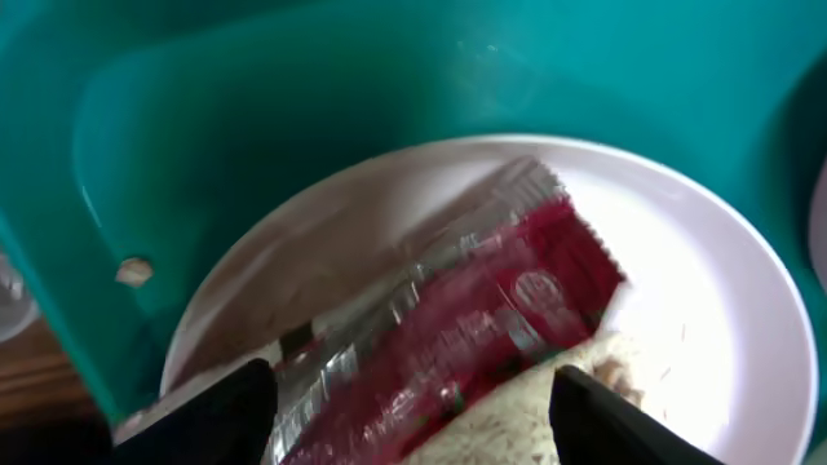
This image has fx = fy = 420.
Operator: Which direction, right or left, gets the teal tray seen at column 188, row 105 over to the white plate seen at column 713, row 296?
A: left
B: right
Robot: B
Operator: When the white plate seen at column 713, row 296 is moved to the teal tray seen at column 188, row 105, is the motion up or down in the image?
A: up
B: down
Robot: A
